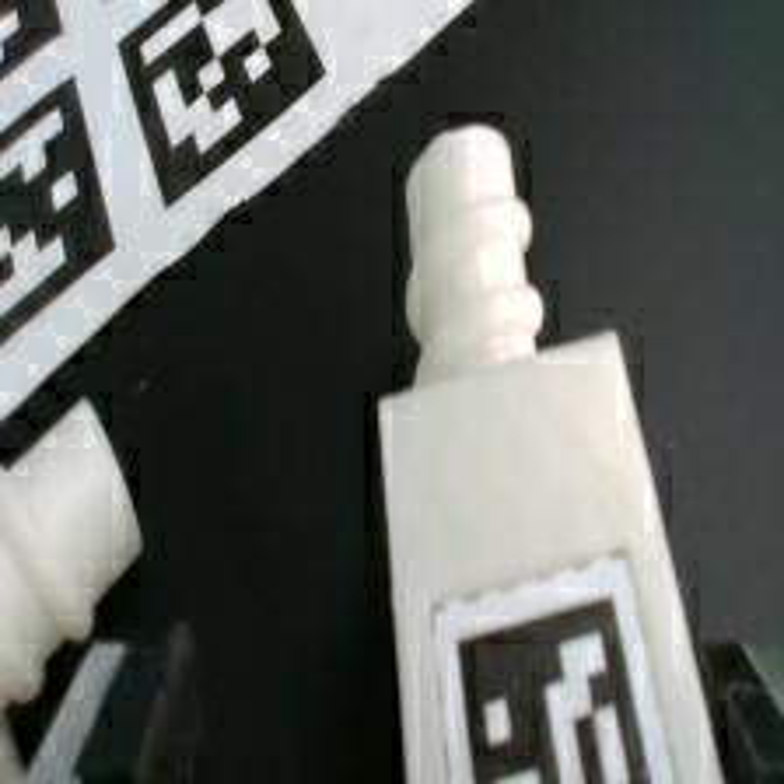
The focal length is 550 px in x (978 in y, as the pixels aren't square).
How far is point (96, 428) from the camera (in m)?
0.103
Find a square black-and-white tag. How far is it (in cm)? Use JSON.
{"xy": [547, 680], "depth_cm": 6.9}
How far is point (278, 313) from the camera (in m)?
0.131
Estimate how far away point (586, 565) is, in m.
0.072
